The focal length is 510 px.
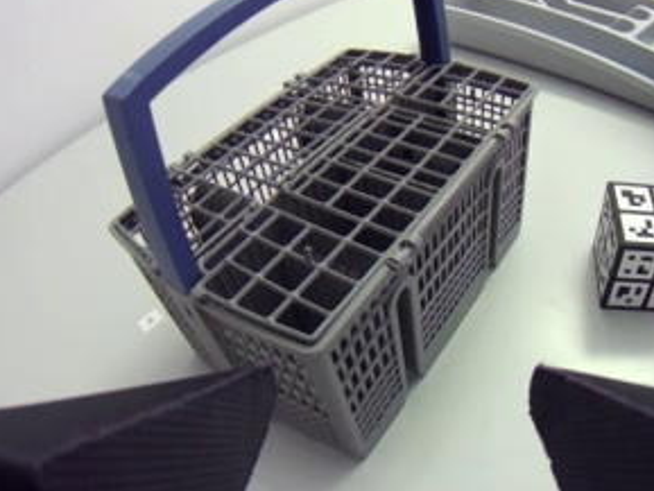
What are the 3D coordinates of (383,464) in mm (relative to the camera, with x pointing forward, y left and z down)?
(259, -28, 119)

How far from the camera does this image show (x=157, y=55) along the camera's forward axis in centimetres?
16.9

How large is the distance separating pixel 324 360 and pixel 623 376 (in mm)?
191

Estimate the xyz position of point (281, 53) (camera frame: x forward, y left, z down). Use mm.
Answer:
(676, 68, -265)

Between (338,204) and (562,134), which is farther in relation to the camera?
(562,134)

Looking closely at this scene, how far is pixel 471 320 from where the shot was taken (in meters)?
0.315

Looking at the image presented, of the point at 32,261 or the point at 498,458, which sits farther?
the point at 32,261

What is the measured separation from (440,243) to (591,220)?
0.188 meters

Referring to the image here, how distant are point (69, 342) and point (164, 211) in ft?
0.804

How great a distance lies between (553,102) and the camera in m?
0.477

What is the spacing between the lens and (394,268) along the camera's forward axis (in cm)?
20.4

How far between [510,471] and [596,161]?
0.951 ft

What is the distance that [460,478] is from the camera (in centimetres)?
24.4

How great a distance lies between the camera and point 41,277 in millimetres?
432

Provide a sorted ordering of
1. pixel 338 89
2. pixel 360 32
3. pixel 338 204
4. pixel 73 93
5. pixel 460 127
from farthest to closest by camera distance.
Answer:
pixel 360 32, pixel 73 93, pixel 338 89, pixel 460 127, pixel 338 204

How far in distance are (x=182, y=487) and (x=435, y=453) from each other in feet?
0.720

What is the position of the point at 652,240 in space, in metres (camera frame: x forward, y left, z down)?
(0.252, -0.186, -0.003)

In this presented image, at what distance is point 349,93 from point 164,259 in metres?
0.165

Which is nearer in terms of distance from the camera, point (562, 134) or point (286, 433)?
point (286, 433)

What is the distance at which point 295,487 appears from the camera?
0.849ft

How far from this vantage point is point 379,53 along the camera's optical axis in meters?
0.344

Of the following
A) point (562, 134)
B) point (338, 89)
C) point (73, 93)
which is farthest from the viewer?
point (73, 93)

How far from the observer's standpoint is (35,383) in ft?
1.126
